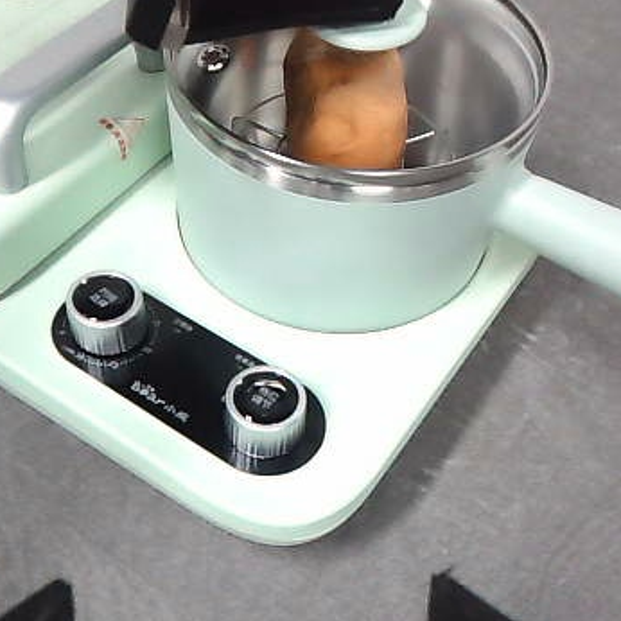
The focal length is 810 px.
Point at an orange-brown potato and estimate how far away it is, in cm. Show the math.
Position in the image: (345, 94)
Edge pixels: (286, 98), (404, 98)
Size in pixels = 404 − 286 = 118 px
True size ≈ 5.2 cm
Distance from the camera = focal length × true size / size in pixels = 810 × 5.2 / 118 = 35.7 cm
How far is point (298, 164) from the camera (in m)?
0.295
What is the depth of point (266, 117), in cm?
38.3
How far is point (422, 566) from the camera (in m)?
0.363
